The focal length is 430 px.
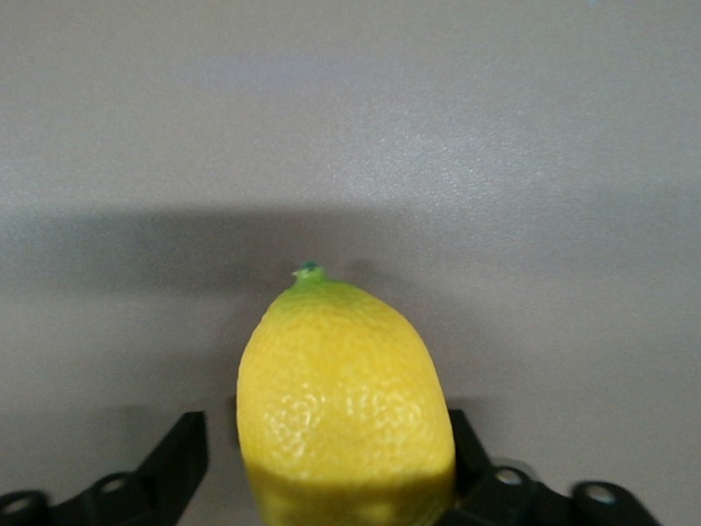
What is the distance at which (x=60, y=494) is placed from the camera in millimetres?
167

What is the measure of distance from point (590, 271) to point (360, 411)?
10.9 centimetres

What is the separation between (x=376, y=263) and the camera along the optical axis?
15.8 centimetres

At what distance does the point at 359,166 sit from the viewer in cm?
15.3

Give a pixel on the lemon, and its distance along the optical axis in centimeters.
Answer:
(345, 407), 10.7 centimeters

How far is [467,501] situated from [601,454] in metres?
0.109

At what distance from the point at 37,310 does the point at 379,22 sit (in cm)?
16.3

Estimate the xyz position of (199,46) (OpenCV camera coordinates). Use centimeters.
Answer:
(-5.3, -7.6, 14.6)

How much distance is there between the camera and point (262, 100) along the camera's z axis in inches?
5.87

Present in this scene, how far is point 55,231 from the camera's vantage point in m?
0.153

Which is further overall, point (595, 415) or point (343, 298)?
point (595, 415)

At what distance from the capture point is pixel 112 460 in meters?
0.165

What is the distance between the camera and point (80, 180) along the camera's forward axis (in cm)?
15.1

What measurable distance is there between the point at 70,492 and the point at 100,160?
0.131 metres

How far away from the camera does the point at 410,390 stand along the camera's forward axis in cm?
11.3

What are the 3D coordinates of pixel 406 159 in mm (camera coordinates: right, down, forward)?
(19, -38, 153)

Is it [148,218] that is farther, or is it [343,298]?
[148,218]

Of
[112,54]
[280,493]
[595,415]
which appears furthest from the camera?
[595,415]
